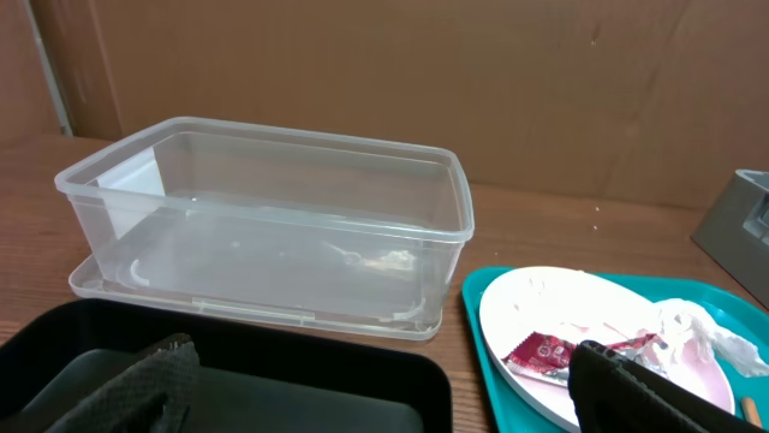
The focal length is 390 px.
[request] In the wrist image, what vertical offset does the black tray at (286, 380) have from the end effector's pointing axis?
[reply] 15.3 cm down in the tool frame.
[request] Is the black tray left or right of the gripper, and by how much?
[reply] Roughly 7.0 cm to the left for the black tray.
[request] Is the round white plate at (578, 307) on the gripper's right or left side?
[reply] The answer is right.
[request] How far in the gripper's pointing direction does the round white plate lie beyond the fingertips?
[reply] Roughly 22.4 cm ahead of the tips.
[request] depth from camera for the black tray
[reply] The camera is 27.6 cm from the black tray.
